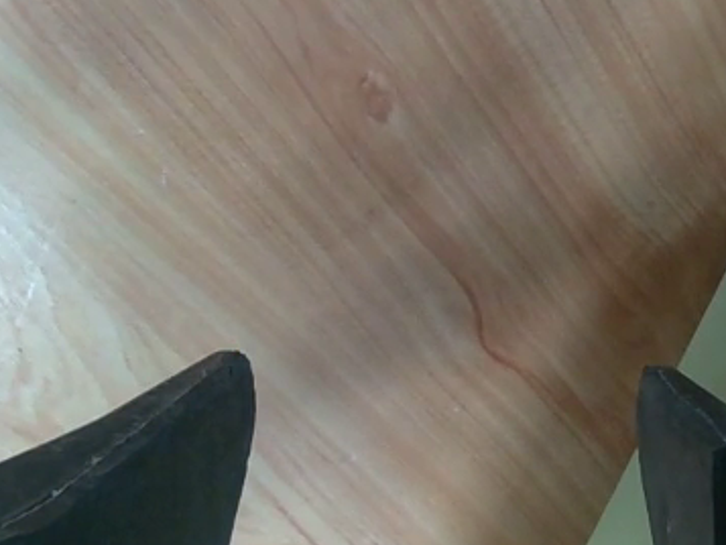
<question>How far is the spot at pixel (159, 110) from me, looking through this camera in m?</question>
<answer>0.155 meters</answer>
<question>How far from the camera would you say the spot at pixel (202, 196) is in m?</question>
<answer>0.163 meters</answer>
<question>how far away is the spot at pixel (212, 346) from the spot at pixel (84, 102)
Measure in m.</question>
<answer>0.052 meters</answer>
